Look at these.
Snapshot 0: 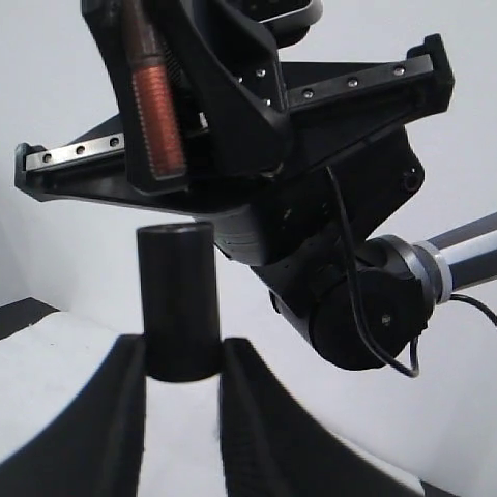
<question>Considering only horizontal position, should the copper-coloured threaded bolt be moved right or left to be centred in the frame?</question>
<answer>Right.</answer>
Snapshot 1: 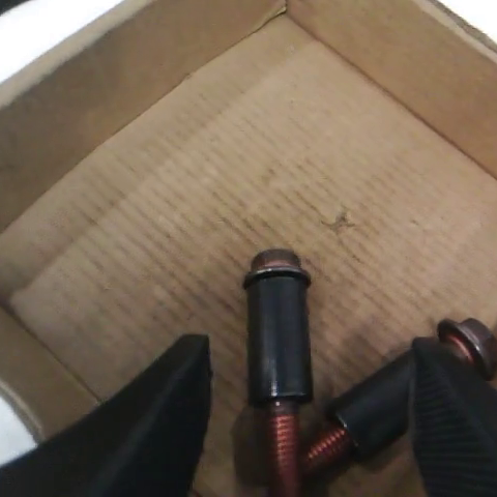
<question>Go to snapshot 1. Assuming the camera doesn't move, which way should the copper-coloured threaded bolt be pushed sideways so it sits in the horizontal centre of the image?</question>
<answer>Left.</answer>
